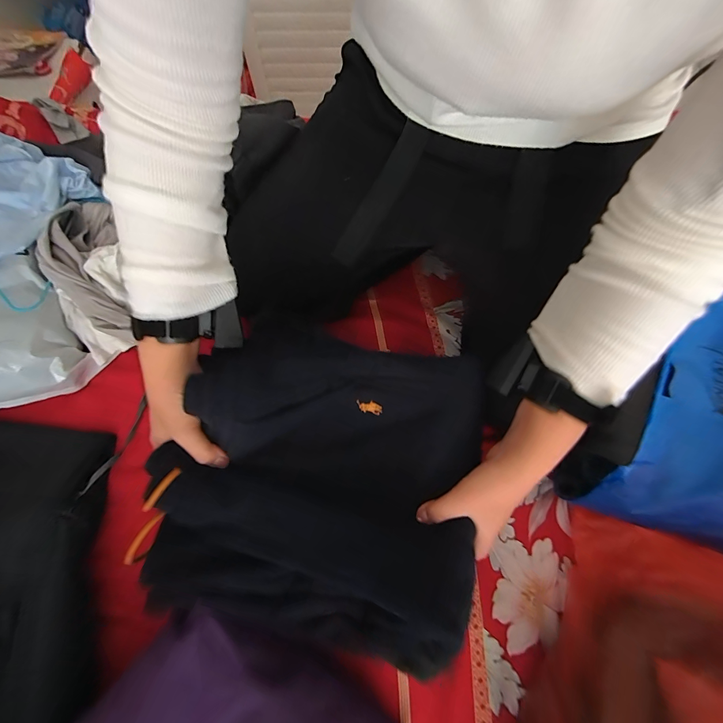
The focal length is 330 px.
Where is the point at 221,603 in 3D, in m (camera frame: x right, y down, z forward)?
(-0.126, 0.217, 0.297)

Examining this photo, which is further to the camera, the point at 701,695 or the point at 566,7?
the point at 701,695

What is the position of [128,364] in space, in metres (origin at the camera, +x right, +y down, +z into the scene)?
(-0.354, 0.005, 0.501)

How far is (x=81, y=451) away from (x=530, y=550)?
60.0 cm

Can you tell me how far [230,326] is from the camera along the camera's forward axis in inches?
14.13

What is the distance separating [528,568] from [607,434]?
198mm

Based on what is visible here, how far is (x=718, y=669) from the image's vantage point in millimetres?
272

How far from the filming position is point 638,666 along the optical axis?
0.29m

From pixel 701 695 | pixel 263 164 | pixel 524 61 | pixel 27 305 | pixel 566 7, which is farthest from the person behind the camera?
pixel 263 164

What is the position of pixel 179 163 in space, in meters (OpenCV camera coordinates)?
(-0.151, -0.164, 0.274)

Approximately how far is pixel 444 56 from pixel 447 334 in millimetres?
371

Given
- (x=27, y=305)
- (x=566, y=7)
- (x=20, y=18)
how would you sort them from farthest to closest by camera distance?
(x=20, y=18), (x=27, y=305), (x=566, y=7)

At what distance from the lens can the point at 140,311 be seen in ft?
1.00

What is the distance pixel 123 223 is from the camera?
0.921ft

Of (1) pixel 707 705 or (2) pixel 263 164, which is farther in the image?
(2) pixel 263 164

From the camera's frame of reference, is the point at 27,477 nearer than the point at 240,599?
No

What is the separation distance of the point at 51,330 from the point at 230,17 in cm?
42.7

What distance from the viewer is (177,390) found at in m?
0.33

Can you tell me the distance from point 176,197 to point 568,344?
36.0 cm

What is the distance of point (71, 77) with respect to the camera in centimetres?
84.4

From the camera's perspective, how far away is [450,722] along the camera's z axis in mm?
356

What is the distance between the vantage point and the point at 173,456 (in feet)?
1.11
